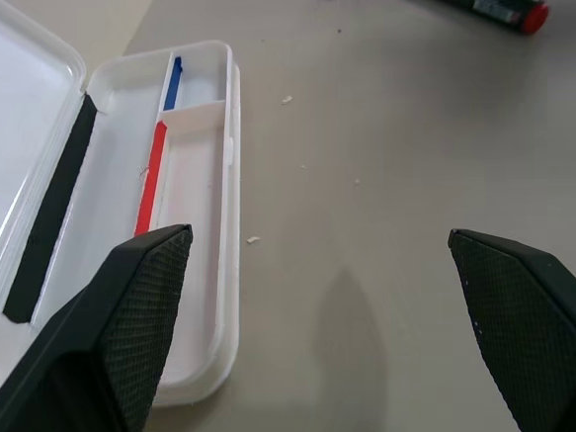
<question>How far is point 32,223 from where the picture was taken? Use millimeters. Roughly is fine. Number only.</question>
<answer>180</answer>
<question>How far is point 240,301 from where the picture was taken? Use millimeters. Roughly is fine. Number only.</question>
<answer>173</answer>
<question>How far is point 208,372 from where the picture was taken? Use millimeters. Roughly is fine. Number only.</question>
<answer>144</answer>
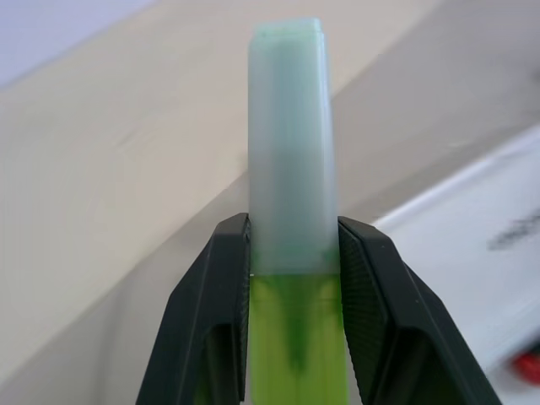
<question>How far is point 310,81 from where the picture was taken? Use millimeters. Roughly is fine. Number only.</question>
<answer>97</answer>
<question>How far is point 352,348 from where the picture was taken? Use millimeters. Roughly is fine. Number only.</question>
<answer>78</answer>
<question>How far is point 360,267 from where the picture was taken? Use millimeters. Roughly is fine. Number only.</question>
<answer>72</answer>
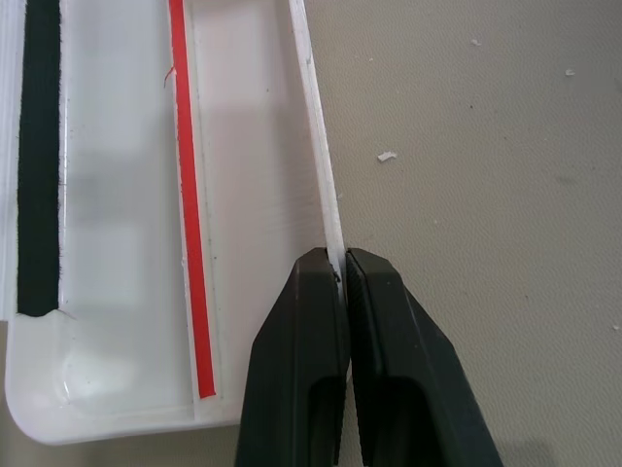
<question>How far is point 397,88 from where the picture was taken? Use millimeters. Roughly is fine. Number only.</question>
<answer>120</answer>
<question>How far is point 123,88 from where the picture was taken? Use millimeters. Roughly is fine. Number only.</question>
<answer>133</answer>
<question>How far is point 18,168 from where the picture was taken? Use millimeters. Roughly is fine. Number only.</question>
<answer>115</answer>
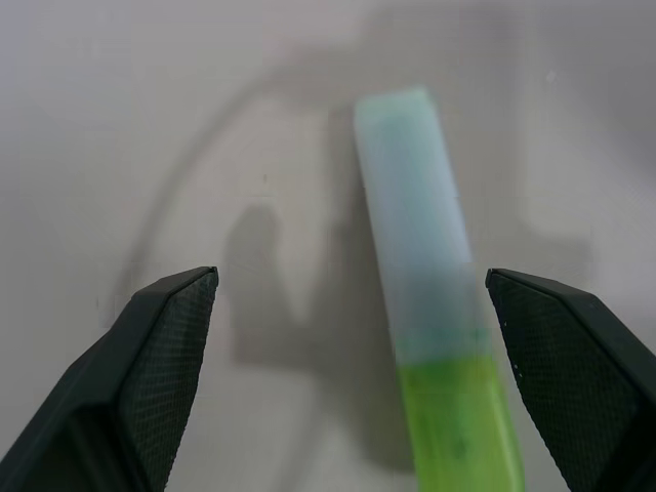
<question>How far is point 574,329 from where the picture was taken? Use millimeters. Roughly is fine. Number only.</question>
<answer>69</answer>
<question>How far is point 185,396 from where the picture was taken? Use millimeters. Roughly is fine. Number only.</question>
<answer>81</answer>
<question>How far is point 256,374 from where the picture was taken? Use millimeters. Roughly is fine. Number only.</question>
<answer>122</answer>
